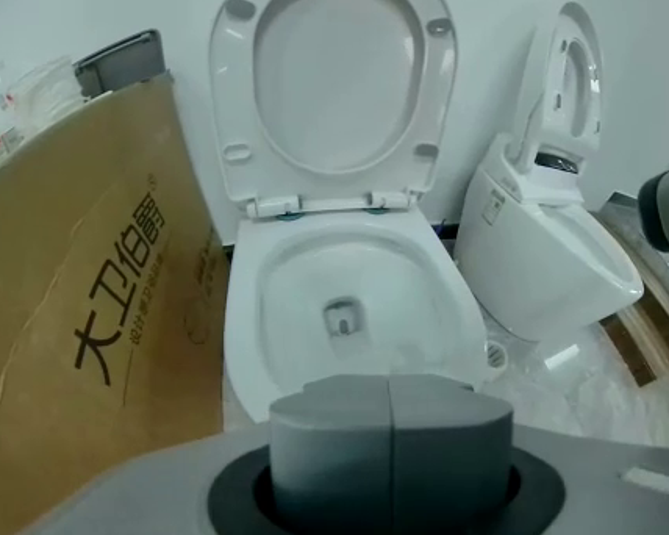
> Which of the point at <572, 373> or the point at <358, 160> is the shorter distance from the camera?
The point at <358, 160>
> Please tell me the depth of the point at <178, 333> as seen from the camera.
0.453m
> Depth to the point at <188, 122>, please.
0.546m
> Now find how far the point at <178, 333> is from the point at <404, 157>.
0.551m
